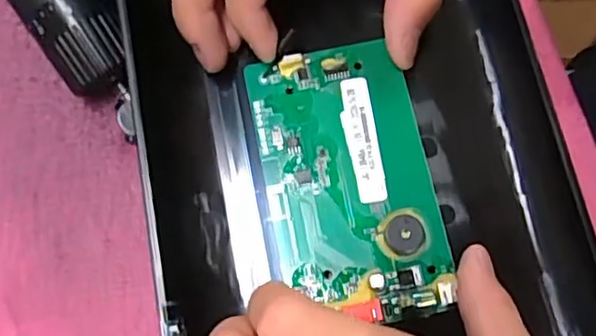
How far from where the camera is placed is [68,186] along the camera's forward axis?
0.253m

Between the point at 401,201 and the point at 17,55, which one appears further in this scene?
the point at 17,55

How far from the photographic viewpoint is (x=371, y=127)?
0.240 meters

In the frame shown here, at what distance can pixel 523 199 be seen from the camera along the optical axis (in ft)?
0.771

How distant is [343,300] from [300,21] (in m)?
0.136

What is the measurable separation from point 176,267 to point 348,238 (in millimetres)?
62

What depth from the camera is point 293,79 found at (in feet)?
0.813

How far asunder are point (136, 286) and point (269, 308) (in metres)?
0.073

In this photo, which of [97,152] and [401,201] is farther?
[97,152]

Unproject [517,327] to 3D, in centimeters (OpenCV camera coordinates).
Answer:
(6.8, 4.9, 18.9)

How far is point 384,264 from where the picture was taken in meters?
0.225

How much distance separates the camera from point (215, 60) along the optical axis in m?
0.244

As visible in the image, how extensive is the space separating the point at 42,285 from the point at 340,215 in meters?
0.111

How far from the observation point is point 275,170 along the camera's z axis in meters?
0.238

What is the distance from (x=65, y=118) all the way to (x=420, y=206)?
0.472 ft

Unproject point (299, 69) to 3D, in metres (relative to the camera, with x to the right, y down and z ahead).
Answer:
(0.001, -0.037, 0.248)

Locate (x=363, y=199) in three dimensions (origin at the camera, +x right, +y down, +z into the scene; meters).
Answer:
(0.024, 0.012, 0.232)

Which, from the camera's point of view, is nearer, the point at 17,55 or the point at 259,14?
the point at 259,14

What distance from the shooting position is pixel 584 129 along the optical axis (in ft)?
0.794

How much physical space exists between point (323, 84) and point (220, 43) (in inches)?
1.62

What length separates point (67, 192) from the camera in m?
0.252
